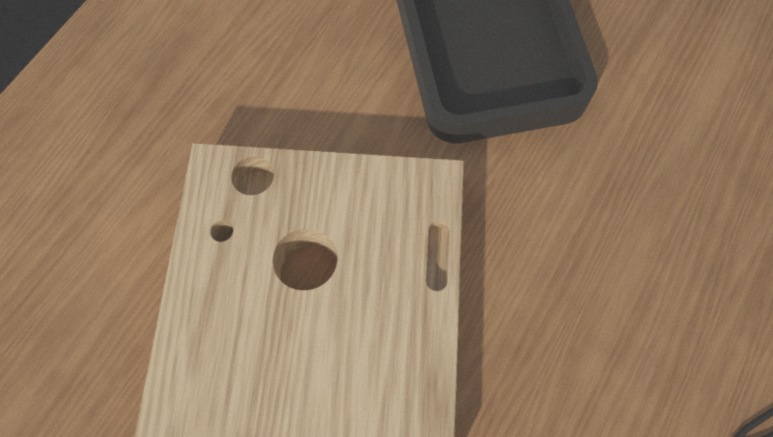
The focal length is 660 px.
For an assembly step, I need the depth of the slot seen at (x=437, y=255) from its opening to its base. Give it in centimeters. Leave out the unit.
0.9
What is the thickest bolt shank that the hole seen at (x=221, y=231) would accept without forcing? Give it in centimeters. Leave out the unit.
1.1
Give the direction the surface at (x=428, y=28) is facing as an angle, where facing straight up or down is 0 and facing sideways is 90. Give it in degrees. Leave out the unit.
0
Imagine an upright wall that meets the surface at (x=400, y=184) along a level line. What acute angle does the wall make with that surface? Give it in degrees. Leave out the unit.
90
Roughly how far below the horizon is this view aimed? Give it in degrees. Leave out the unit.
69
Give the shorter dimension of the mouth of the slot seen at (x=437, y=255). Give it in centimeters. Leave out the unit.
1.0
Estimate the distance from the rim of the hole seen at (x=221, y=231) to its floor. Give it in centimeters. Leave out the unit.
2.0
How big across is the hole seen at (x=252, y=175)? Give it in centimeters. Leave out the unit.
2.1
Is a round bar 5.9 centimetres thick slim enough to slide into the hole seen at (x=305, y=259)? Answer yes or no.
no
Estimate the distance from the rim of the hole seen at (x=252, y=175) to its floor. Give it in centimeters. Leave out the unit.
1.7
